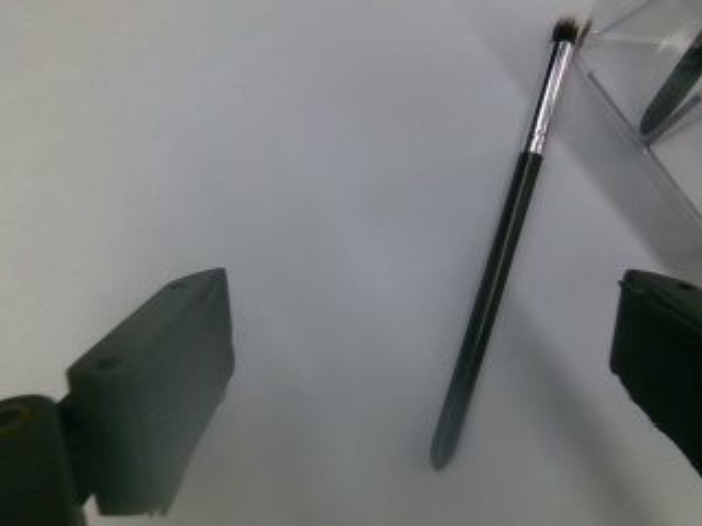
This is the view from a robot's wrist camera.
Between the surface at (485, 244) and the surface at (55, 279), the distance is 0.15 metres.
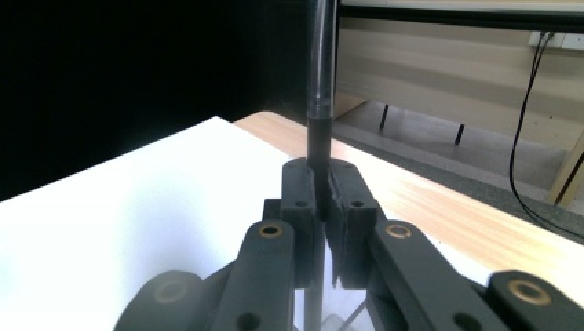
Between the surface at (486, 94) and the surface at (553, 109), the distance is 0.21 metres.
